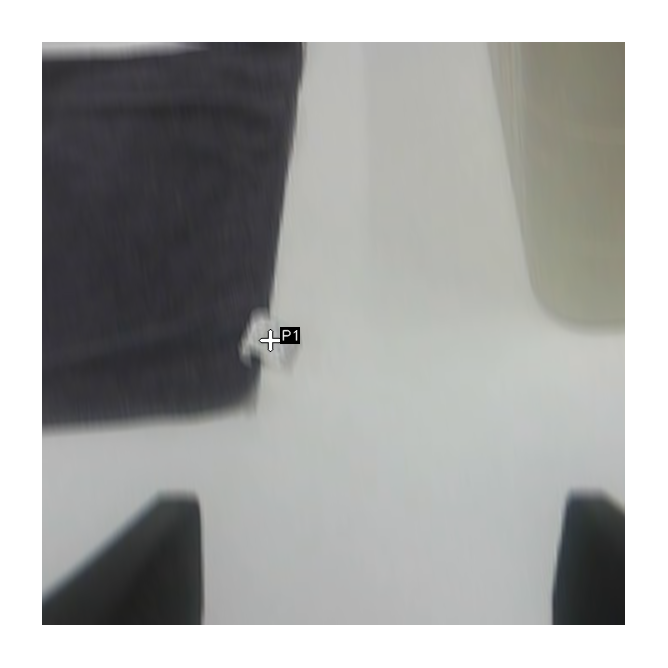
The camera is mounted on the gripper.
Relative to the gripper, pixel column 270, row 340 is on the left.
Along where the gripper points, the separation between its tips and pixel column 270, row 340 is 343 mm.
